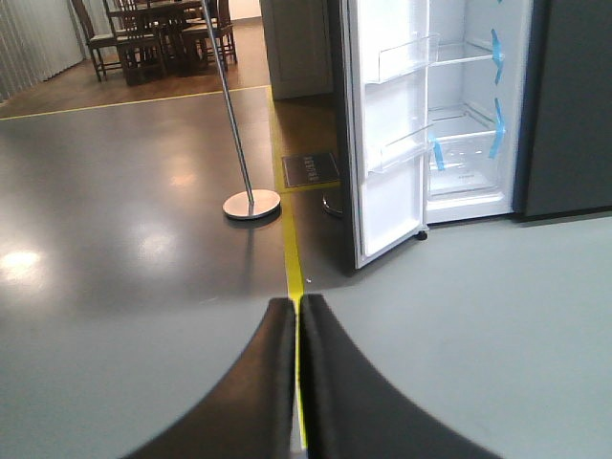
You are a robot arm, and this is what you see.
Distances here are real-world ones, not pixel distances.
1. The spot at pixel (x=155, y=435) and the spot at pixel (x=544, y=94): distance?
approximately 1.55 m
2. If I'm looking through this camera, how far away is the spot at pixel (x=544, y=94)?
approximately 1.58 m
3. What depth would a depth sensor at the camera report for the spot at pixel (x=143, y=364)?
approximately 1.41 m
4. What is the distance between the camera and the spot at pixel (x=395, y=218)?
approximately 1.66 m
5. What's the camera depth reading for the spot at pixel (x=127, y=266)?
approximately 1.92 m
